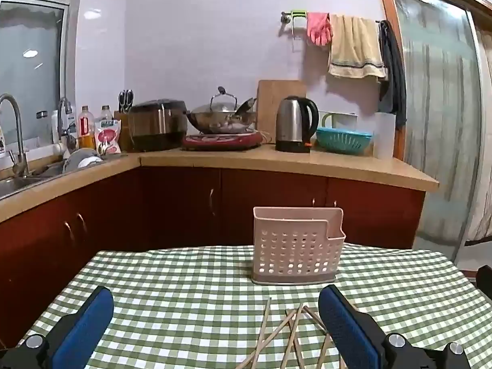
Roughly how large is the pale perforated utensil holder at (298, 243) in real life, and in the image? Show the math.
Real size: about 15.7 cm
Opposite edges: (298, 284), (299, 207)
Apparent size = sqrt((299 - 298)^2 + (284 - 207)^2) = 77 px
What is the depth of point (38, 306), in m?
0.563
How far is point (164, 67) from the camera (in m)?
1.349
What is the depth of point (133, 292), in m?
0.471
